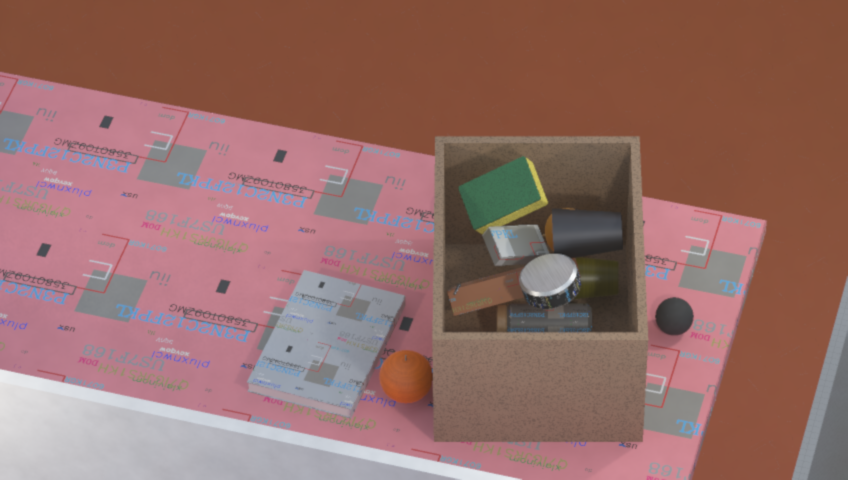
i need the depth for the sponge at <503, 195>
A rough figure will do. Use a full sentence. The image puts the sponge at <503, 195> at a depth of 513 centimetres.
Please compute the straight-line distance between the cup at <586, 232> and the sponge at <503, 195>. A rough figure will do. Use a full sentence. The actual distance between the cup at <586, 232> and the sponge at <503, 195> is close to 13 centimetres.
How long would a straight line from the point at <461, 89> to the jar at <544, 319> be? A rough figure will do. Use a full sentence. Measured point to point, the point at <461, 89> and the jar at <544, 319> are 150 centimetres apart.
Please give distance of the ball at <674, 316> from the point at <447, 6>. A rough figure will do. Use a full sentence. Measured in 3D, the distance from the ball at <674, 316> to the point at <447, 6> is 171 centimetres.
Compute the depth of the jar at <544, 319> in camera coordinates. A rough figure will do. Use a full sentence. From the viewpoint of this photo, the jar at <544, 319> is 518 centimetres away.
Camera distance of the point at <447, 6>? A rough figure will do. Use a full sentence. The point at <447, 6> appears at a camera distance of 677 centimetres.
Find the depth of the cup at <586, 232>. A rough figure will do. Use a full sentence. From where the picture was taken, the cup at <586, 232> is about 511 centimetres away.
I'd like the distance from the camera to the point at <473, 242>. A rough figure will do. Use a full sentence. The point at <473, 242> appears at a camera distance of 535 centimetres.
